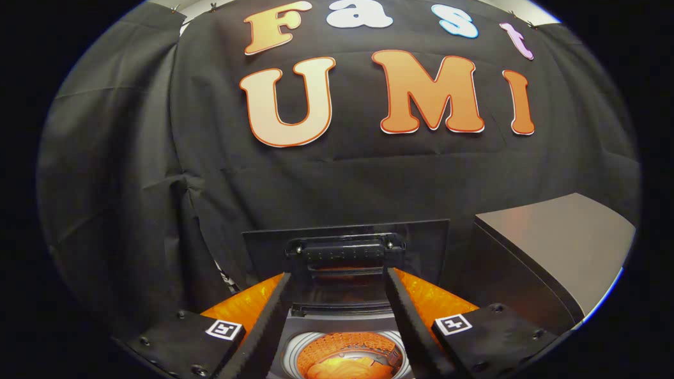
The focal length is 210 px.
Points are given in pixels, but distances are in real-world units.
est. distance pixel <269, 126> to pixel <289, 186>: 250 mm.
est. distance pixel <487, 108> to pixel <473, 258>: 604 mm.
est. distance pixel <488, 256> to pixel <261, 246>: 424 mm.
